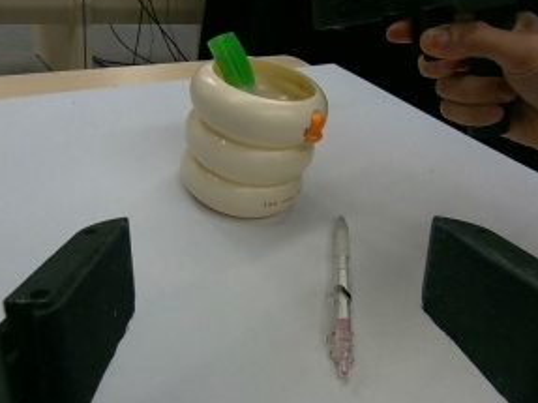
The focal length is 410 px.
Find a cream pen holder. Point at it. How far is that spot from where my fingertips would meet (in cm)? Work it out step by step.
Where the fingertips would meet: at (284, 235), depth ≈ 11.2 cm
Cream pen holder: at (254, 130), depth ≈ 26.7 cm
Ahead = object depth − fingertip depth = 26.7 − 11.2 = 15.5 cm
Right of the fingertips ≈ -0.5 cm
Down from the fingertips ≈ -6.0 cm
Distance = √(ahead² + right² + down²) = √(15.5² + (-0.5)² + (-6.0)²) = 16.6 cm
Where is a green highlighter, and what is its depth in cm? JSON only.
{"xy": [225, 47], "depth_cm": 28.9}
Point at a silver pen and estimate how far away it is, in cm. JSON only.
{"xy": [340, 336], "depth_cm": 24.3}
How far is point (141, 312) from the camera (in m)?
0.235
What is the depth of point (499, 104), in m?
0.268
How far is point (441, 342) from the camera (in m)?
0.265
